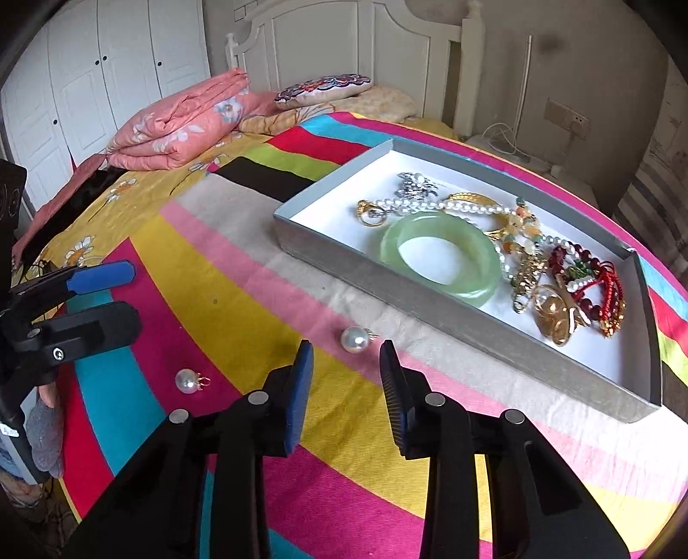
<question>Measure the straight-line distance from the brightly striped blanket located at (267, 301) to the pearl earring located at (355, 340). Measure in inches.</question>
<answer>2.4 in</answer>
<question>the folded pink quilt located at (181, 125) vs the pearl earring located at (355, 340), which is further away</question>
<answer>The folded pink quilt</answer>
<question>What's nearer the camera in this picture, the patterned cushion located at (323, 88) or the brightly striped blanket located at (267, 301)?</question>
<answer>The brightly striped blanket</answer>
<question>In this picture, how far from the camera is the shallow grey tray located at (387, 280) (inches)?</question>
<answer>5.2 in</answer>
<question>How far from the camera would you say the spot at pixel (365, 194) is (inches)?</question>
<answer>8.6 in</answer>
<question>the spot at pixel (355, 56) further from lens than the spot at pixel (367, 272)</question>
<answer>Yes</answer>
